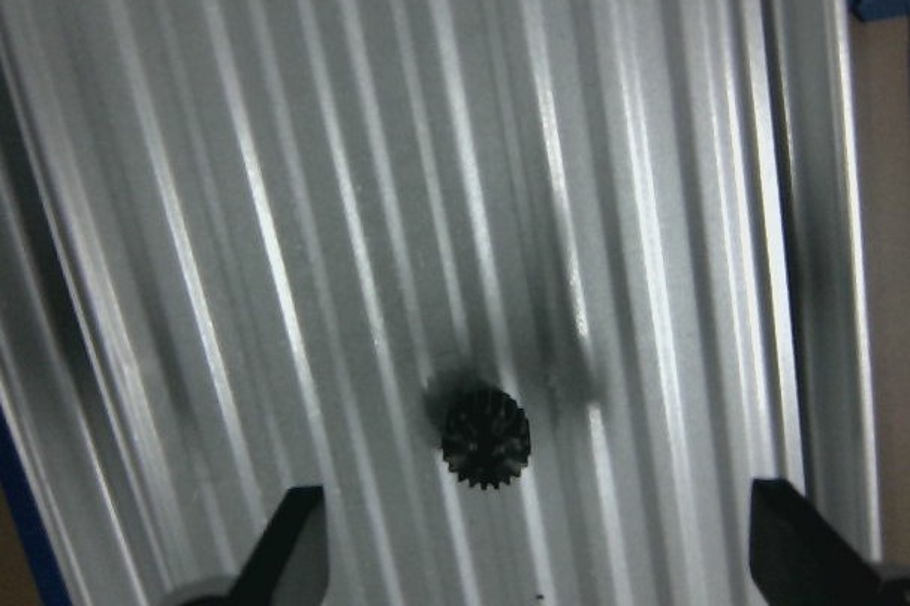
Taken left-right from the claw, the gear is located 0.4 in to the left.
The forward offset of the gear from the gripper's fingertips along the tool axis is 0.2 in.
